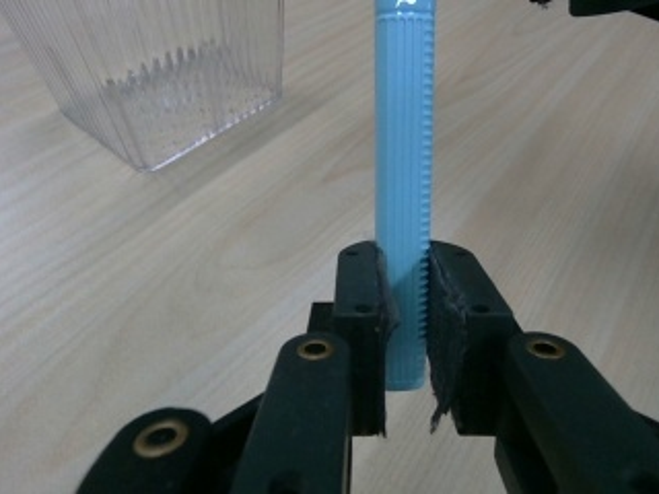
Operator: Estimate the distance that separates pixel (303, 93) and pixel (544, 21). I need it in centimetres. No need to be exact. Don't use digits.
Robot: twenty-three centimetres
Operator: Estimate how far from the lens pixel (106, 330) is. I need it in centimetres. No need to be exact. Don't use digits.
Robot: seventeen centimetres
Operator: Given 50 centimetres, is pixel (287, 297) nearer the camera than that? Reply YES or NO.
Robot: YES
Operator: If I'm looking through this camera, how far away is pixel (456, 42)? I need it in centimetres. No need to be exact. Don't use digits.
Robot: thirty-three centimetres
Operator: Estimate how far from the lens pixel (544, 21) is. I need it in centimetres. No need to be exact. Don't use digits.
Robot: thirty-six centimetres
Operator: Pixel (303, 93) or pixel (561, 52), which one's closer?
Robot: pixel (303, 93)
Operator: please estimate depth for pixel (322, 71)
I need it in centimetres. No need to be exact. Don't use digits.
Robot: twenty-nine centimetres
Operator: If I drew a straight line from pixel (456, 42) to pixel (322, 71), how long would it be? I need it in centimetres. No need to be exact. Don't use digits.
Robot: eleven centimetres
